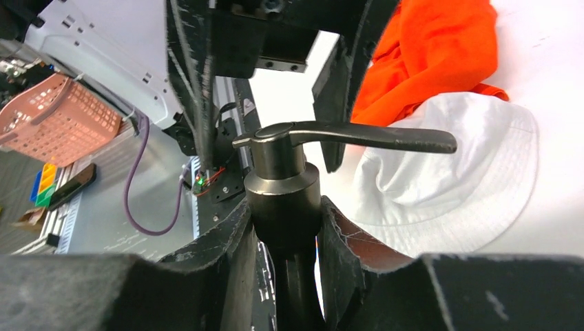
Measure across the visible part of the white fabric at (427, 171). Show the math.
Actual size ≈ 20.0 cm
Endpoints: (361, 160), (531, 190)
Size in pixels = √((531 − 361)² + (190 − 160)²) = 173 px
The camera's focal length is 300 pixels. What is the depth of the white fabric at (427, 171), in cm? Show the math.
Distance from the camera = focal length × actual size / size in pixels = 300 × 20.0 / 173 = 34.7 cm
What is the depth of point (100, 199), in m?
0.70
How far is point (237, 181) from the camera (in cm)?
53.3
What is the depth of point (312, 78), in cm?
61.0
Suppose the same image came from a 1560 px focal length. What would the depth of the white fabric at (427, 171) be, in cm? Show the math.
Distance from the camera = focal length × actual size / size in pixels = 1560 × 20.0 / 173 = 180.3 cm
